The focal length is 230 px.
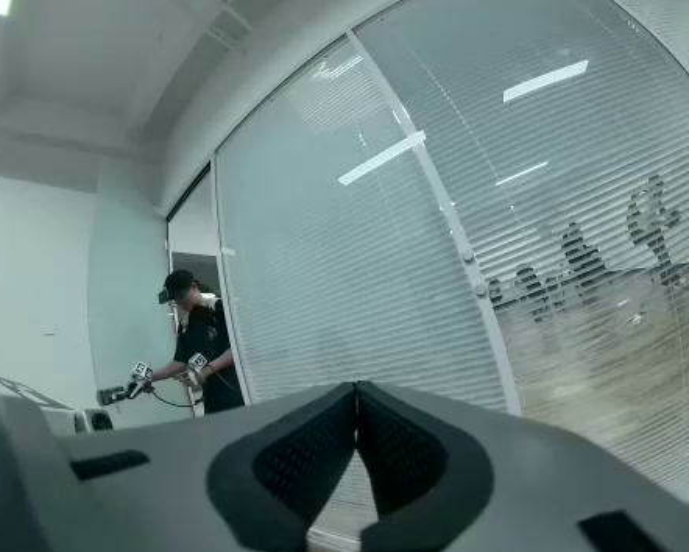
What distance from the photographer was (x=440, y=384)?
65.3 centimetres

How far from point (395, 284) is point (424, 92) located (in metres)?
0.70

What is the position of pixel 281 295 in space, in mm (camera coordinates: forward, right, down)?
(1005, -274, 85)

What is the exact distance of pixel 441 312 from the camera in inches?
26.19

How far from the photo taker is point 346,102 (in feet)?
2.85

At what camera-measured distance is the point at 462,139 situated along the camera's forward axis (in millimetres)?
631

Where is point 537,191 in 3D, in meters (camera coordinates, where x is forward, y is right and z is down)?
(0.519, 0.534, -0.236)

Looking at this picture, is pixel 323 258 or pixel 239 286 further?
pixel 239 286

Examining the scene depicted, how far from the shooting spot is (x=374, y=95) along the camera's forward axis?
80.1 cm

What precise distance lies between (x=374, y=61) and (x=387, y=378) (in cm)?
126.8

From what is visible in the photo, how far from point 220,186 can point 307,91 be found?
30.69 inches

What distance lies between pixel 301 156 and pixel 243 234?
49.6 cm

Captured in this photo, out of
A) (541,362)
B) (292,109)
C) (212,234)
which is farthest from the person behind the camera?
(212,234)

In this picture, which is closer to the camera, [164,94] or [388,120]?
[388,120]

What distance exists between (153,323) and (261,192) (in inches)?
60.63

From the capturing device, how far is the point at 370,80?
2.664 ft

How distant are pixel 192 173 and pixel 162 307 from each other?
113.6cm

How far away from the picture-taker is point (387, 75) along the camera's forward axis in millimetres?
767

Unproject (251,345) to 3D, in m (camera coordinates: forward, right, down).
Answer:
(1.110, -0.461, 0.345)

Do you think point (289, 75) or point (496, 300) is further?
point (289, 75)

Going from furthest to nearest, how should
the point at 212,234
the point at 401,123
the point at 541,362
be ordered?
the point at 212,234, the point at 401,123, the point at 541,362

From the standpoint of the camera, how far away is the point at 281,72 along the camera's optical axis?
110.1cm

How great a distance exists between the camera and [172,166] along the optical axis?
72.81 inches
